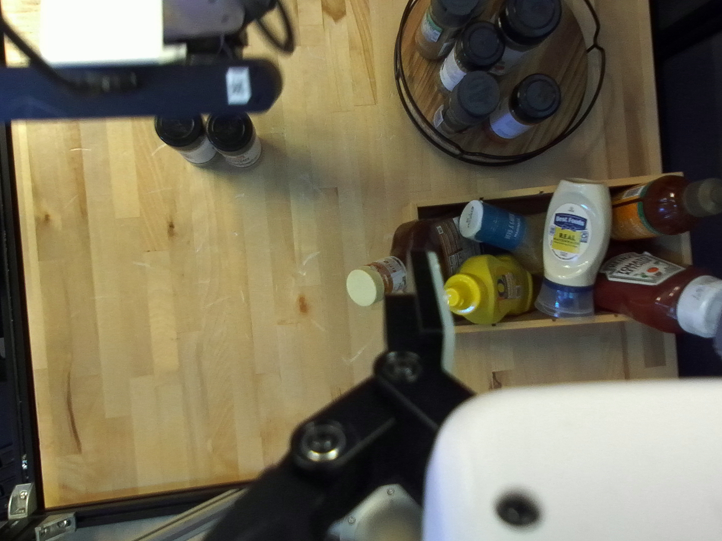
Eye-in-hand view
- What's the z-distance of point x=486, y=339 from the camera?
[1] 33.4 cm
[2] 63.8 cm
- [2]
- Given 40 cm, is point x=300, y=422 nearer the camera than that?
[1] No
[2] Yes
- [1]
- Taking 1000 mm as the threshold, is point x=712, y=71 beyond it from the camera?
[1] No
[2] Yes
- [1]
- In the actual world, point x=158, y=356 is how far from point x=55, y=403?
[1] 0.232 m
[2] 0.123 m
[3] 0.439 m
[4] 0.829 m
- [2]
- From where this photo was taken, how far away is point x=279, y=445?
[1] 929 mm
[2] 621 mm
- [2]
